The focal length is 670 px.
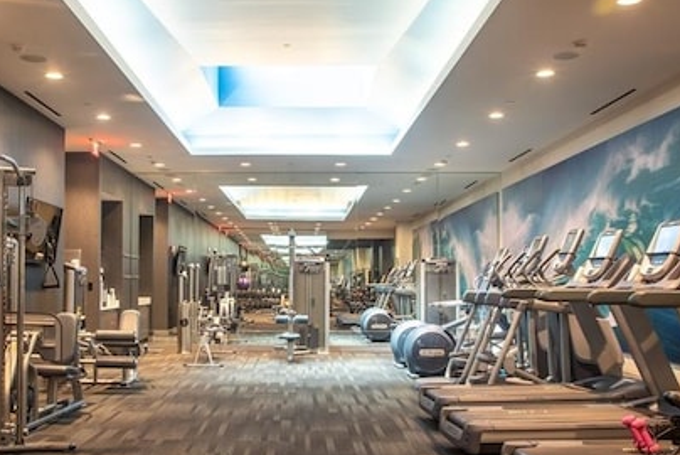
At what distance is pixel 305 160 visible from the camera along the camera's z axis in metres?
10.3

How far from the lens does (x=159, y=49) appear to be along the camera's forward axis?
7.63m

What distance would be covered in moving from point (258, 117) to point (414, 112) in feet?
8.56

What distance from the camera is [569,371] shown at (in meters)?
6.50

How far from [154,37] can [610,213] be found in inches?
220

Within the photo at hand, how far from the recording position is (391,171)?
11.2 meters

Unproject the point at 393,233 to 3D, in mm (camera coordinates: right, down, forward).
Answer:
(1060, 131, 13868)

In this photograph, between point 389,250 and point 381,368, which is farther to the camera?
point 389,250

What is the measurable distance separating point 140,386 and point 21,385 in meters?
2.96

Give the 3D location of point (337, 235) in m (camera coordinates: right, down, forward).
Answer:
(-0.07, 0.16, 13.83)

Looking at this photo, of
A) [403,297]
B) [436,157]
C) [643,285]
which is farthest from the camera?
[403,297]

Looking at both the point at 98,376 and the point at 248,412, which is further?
the point at 98,376

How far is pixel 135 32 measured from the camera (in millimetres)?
7035

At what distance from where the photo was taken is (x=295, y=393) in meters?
7.22

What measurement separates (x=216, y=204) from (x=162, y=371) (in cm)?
598

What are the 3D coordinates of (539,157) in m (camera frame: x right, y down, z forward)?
(2.96, -1.03, 10.44)

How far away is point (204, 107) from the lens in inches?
379

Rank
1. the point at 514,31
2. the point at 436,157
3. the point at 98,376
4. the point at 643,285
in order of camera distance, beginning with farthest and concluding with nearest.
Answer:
1. the point at 436,157
2. the point at 98,376
3. the point at 514,31
4. the point at 643,285

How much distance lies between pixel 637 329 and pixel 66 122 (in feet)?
22.5

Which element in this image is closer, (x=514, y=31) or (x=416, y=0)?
(x=514, y=31)

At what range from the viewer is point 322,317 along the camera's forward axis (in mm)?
11602

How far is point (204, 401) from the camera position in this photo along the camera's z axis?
662cm

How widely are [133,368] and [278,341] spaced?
601cm
